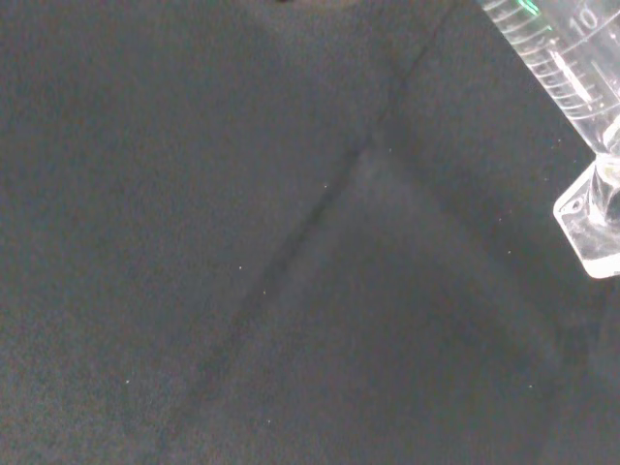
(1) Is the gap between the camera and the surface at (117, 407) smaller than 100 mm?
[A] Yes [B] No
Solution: [B]
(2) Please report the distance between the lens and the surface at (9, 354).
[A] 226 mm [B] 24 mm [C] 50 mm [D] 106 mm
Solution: [A]
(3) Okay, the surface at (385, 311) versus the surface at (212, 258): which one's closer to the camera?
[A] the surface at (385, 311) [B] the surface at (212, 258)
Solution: [B]
